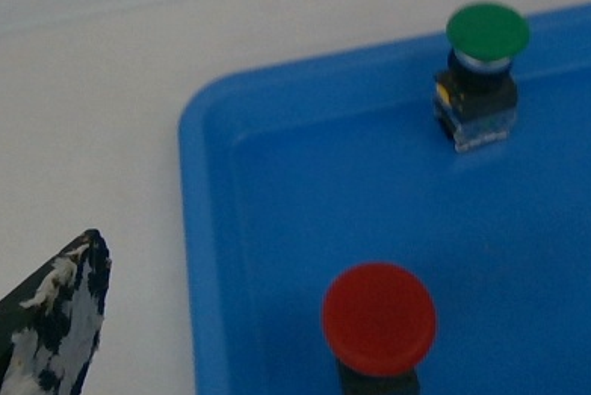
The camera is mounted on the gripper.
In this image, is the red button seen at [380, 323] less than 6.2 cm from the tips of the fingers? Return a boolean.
False

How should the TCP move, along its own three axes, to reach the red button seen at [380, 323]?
1.5 cm right, then 9.1 cm down, then 6.1 cm forward

